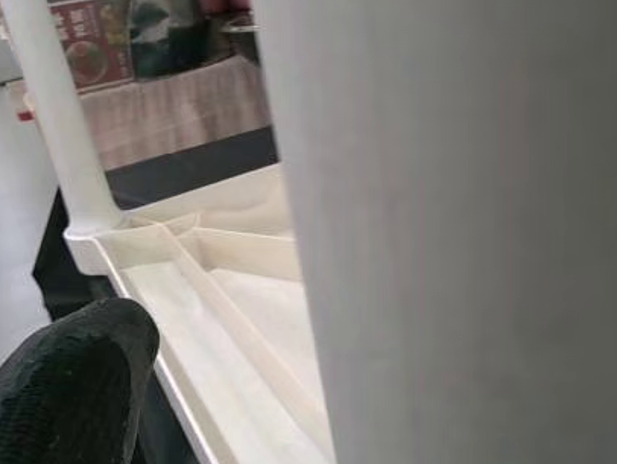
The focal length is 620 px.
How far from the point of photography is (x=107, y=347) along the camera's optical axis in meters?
0.082

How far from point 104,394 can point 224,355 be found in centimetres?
24.5

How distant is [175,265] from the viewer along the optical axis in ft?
1.373

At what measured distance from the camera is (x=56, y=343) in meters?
0.079

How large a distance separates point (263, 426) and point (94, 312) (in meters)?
0.192

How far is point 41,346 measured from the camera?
7.9 cm

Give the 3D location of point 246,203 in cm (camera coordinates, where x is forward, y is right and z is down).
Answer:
(45.3, -4.6, -2.1)

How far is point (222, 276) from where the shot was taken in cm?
41.0

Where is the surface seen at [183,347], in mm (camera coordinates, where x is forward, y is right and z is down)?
(328, -68, 62)

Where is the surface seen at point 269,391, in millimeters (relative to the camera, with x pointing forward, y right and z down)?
(289, -19, 75)

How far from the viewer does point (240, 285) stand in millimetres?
396

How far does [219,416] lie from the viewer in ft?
0.915

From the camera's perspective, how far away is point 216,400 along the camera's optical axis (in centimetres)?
28.8

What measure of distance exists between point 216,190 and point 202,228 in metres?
0.030

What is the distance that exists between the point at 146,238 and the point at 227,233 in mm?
54

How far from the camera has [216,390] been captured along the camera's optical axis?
0.294m
